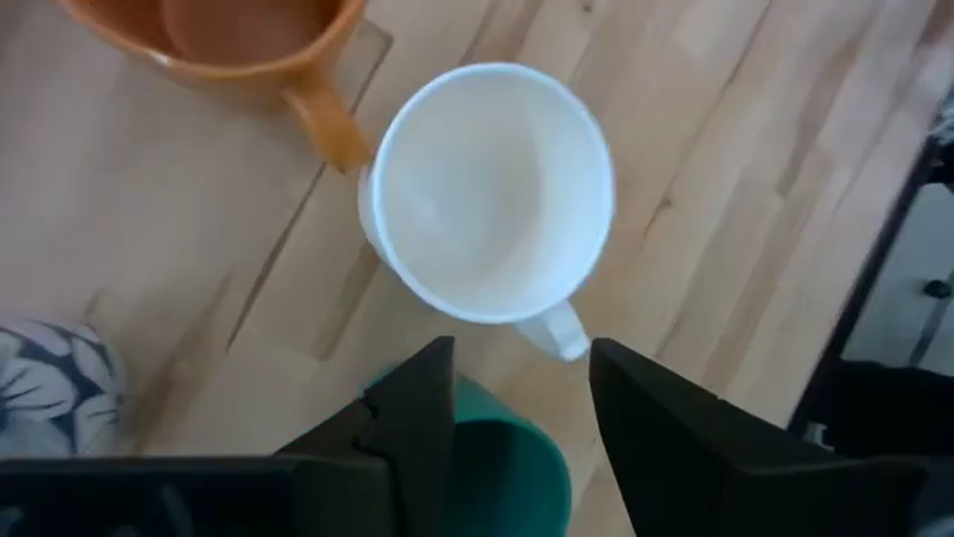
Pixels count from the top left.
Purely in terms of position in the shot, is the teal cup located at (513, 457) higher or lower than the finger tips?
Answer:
The teal cup located at (513, 457) is lower in the shot.
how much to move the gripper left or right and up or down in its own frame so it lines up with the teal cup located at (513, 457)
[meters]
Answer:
It's 0.004 m right and 0.089 m down.
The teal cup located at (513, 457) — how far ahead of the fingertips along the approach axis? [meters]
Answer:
0.071 m in the pointing direction.
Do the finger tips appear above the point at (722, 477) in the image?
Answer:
Yes.
